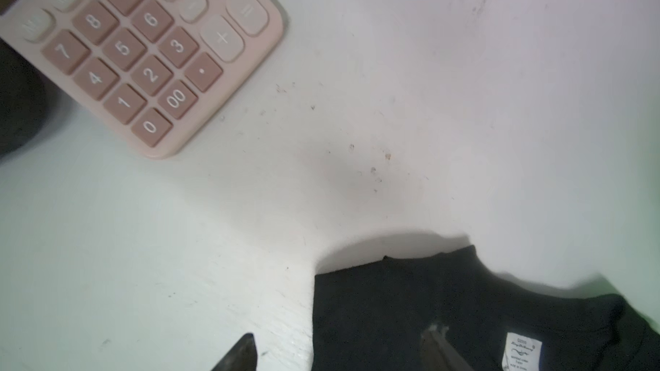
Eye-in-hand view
With respect to the gripper tips, the lateral displacement of the white neck label is fourteen centimetres to the right.
To reach the pink calculator, the hand has to go left.
Seen from the camera, the pink calculator lies at a depth of fourteen centimetres.
Ignoring sideways offset, the white neck label is ahead of the fingertips along the gripper's pointing direction by six centimetres.
For pointing at the pink calculator, the required shift in the wrist image is up.
